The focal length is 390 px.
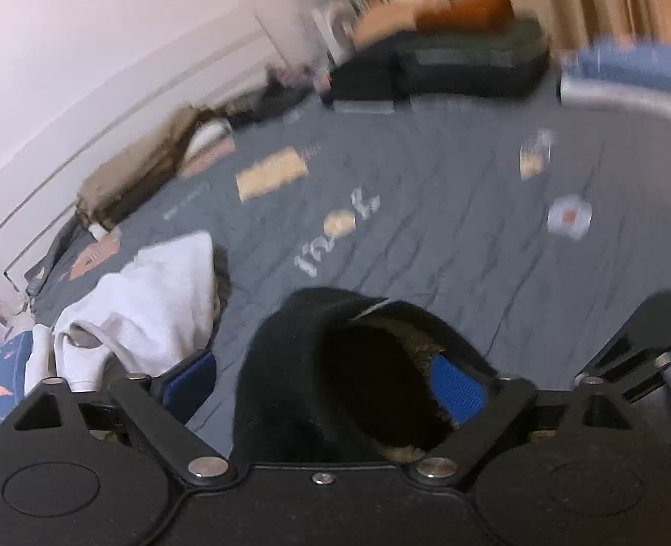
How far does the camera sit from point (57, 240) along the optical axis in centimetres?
125.8

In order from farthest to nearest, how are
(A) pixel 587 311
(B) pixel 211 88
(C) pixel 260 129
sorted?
(B) pixel 211 88 > (C) pixel 260 129 > (A) pixel 587 311

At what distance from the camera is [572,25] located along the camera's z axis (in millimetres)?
1118

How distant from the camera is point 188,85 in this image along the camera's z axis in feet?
5.025

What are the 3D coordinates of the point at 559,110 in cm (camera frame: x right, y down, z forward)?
(43.4, -30.8, 62.1)

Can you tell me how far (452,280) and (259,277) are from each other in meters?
0.311

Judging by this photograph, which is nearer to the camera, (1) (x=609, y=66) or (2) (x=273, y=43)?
(1) (x=609, y=66)

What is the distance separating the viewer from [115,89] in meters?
1.345

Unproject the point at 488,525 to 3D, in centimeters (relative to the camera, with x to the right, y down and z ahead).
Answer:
(2.3, 3.8, 4.7)

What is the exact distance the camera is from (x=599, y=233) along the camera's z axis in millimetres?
399

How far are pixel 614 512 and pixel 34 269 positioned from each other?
1775mm

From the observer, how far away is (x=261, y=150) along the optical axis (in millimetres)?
1099

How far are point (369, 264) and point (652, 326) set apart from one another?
40.8 centimetres

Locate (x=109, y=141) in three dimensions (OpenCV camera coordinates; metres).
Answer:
(-0.949, -0.546, 1.389)

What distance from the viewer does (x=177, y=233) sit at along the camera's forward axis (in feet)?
2.998

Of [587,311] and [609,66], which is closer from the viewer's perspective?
[587,311]

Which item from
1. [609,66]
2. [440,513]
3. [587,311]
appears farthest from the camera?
[609,66]

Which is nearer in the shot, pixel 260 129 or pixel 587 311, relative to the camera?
pixel 587 311

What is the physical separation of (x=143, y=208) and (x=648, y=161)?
4.547 ft

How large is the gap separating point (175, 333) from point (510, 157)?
22.78 inches

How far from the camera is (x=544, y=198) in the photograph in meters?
0.483

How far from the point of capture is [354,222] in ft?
2.060

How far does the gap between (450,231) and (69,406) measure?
0.509 metres
